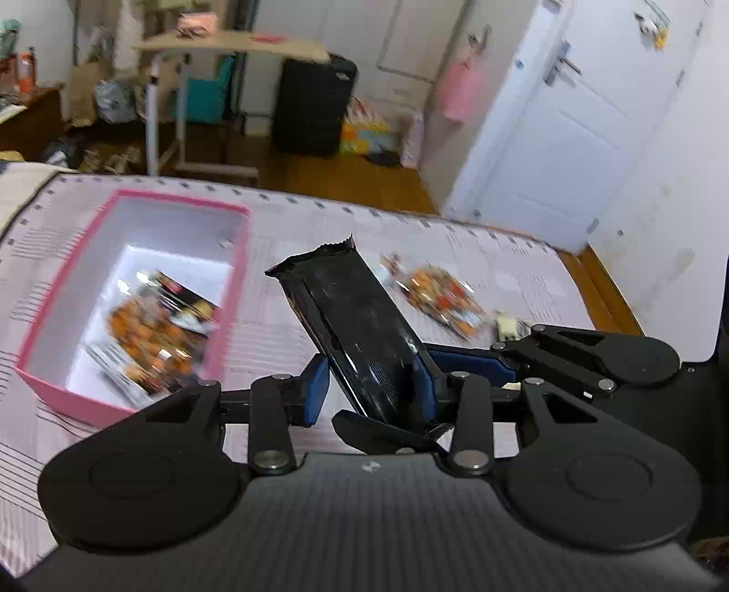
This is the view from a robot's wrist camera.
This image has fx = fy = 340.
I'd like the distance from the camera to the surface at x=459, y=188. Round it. 1.51 meters
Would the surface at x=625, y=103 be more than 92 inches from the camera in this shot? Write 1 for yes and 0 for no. 0
